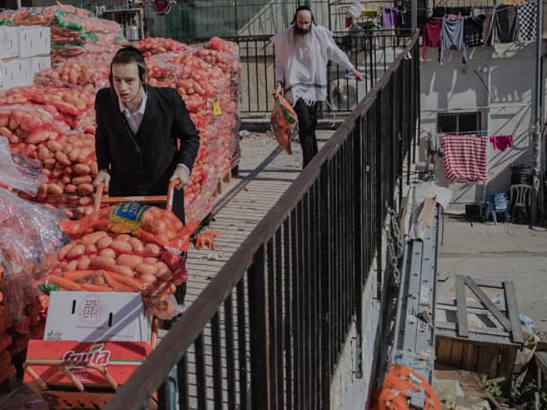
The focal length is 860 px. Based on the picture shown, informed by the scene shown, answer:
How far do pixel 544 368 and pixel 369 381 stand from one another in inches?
282

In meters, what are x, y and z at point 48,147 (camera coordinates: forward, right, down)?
(6.93, -1.83, -0.47)

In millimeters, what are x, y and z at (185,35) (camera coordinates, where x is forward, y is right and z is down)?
(28416, -2924, -5633)

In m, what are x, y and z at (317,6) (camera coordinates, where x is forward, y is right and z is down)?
(29.42, 1.49, -6.79)

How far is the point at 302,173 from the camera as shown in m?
3.61

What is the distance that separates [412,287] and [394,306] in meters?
0.64

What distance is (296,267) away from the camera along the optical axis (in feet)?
11.4

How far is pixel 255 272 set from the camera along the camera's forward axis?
2.72 metres

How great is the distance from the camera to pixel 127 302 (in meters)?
4.19

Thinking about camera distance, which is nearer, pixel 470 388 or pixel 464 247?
pixel 470 388

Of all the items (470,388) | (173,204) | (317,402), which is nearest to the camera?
(317,402)

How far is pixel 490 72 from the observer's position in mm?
28494

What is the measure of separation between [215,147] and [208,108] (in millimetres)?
474

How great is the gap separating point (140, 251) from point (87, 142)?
256 centimetres

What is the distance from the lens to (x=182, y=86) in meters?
8.47

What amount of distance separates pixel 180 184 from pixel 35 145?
2.17 metres

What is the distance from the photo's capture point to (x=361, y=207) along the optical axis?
543 centimetres

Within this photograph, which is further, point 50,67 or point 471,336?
point 471,336

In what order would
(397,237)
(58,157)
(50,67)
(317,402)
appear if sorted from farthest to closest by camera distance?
(50,67) → (397,237) → (58,157) → (317,402)

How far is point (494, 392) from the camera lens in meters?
13.3

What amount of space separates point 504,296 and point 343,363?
10692 mm

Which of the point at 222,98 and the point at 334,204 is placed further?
the point at 222,98

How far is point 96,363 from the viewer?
13.2ft
